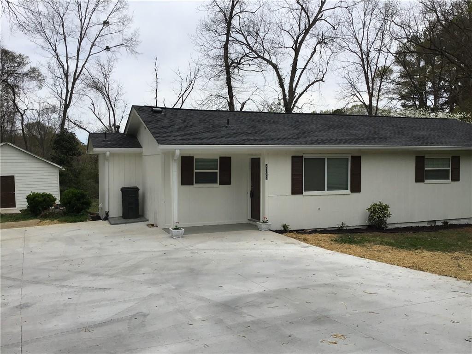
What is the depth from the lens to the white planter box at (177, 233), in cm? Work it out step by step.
Opposite edges: (169, 232), (184, 232)
Physical span parallel to the image plane ≈ 35.5 cm
Span in pixels = 184 − 169 = 15 px
Focal length ≈ 370 px
Depth = focal length × physical span / span in pixels = 370 × 35.5 / 15 = 875.7 cm
